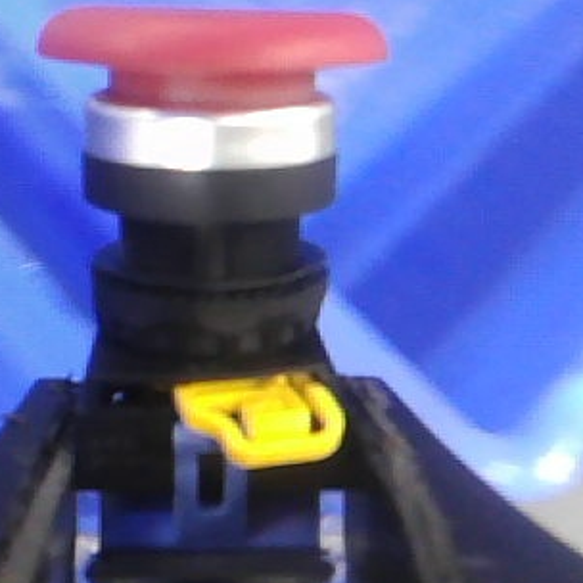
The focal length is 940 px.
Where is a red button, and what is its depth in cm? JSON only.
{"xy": [211, 39], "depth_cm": 9.5}
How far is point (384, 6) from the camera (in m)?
0.506
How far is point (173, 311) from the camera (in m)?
0.104
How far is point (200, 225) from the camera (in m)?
0.101
